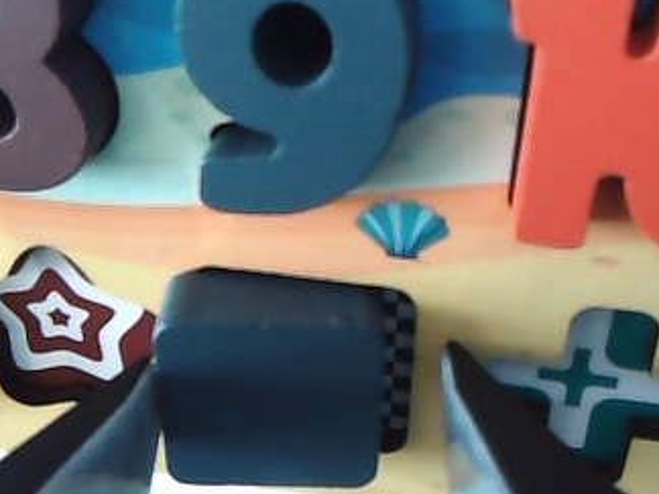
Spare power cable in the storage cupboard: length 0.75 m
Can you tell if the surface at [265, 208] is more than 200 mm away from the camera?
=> no
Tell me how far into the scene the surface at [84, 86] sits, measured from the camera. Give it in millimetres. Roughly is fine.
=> 116 mm
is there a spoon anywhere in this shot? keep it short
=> No, no spoon
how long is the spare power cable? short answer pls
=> 0.75 m
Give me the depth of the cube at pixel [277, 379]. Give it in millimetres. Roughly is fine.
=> 123 mm
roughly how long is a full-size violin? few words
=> About 60 cm
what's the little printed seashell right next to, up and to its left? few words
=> The blue number 9
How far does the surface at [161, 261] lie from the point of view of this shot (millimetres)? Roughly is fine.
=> 138 mm
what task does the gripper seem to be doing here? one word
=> Grasping
